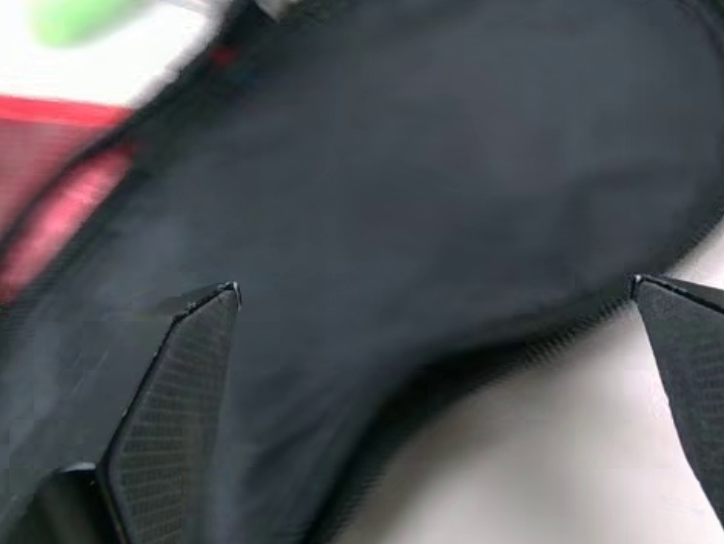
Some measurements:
The spot at (x=680, y=338) sits 9cm from the camera.
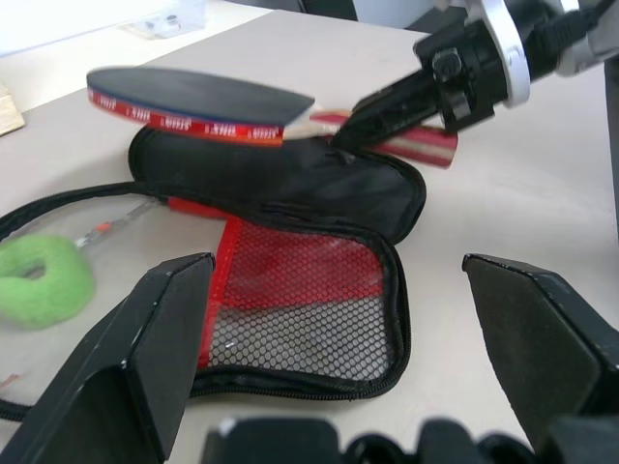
The spot at (x=434, y=203) sits 31cm from the camera.
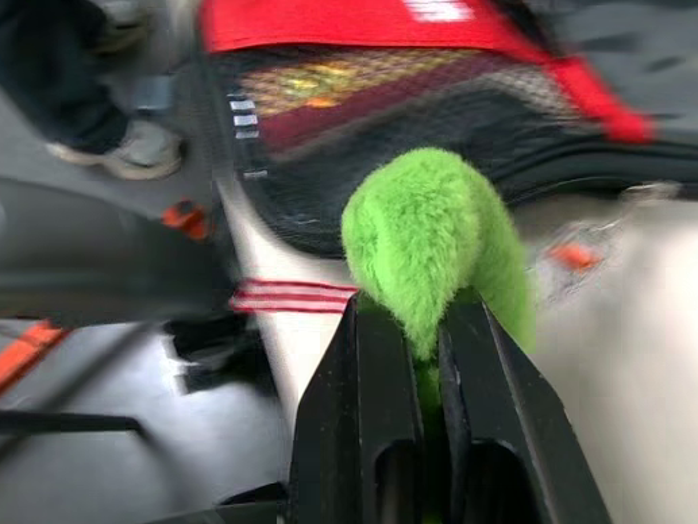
The spot at (x=374, y=258) sits 8cm from the camera.
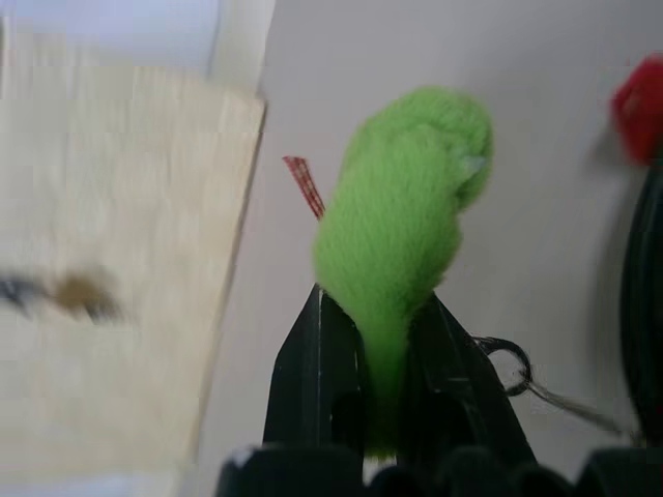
The spot at (x=76, y=272) sits 29cm from the camera.
